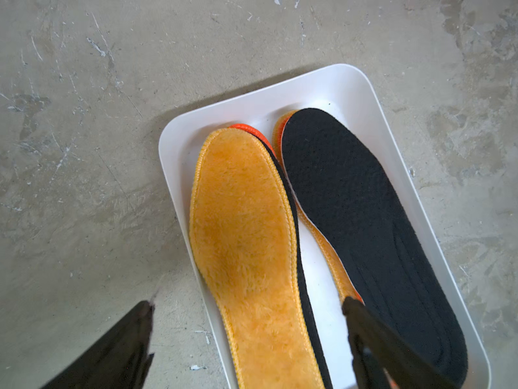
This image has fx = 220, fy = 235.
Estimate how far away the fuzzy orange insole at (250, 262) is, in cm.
16.6
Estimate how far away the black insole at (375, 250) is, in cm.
19.2
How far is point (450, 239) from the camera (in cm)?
21.8
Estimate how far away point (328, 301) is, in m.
0.200
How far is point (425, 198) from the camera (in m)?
0.222
